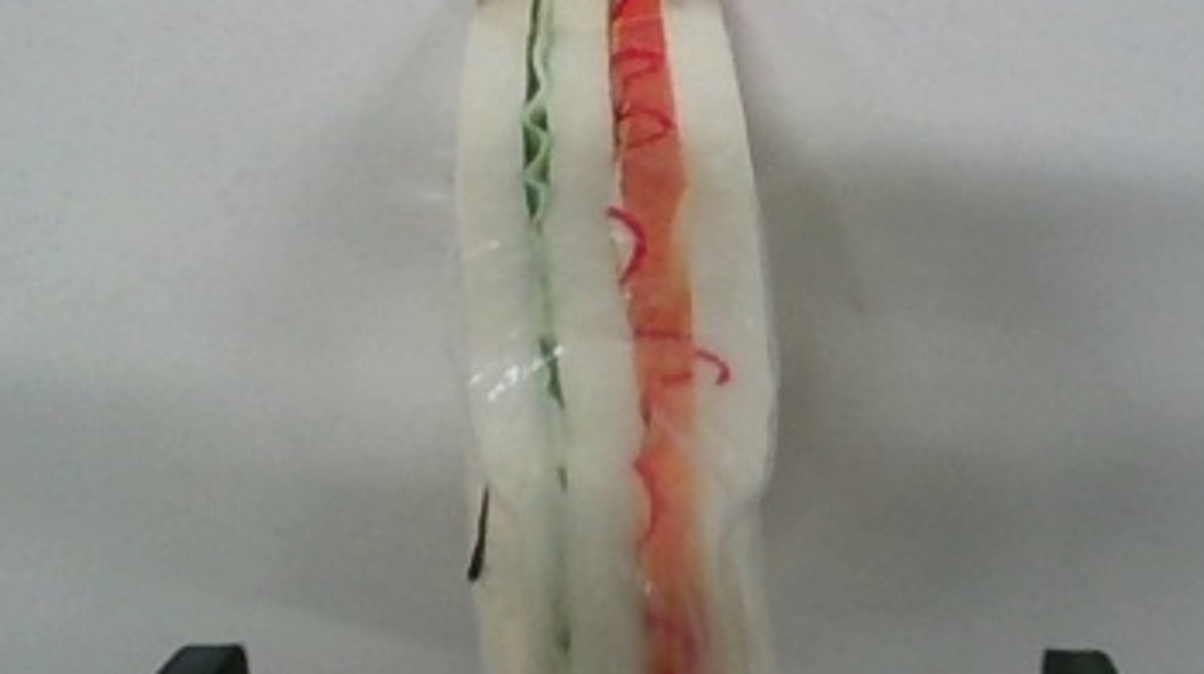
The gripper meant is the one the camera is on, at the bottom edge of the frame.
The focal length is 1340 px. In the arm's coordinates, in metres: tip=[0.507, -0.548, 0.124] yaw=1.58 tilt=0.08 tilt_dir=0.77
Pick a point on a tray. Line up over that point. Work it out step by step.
Tray: pixel (1195, 32)
Going straight down, the gripper lands at: (659, 549)
Error right in the image ≈ 0.109 m
Error up in the image ≈ 0.068 m
Image right, in the arm's axes = (cos(yaw), sin(yaw)) = (cos(1.58), sin(1.58)) = (-0.009, 1.000)
Image up, in the arm's axes = (-sin(yaw), cos(yaw)) = (-1.000, -0.009)
Move = error right * image right + error up * image up = 0.109 * (-0.009, 1.000) + 0.068 * (-1.000, -0.009) = (-0.069, 0.108) m
New position = tip + move = (0.507, -0.548) + (-0.069, 0.108) = (0.438, -0.440) m
Distance to move = sqrt((-0.069)^2 + 0.108^2) = 0.128 m
Lined up already (within 0.02 m)? 0.128 >= 0.02, so no
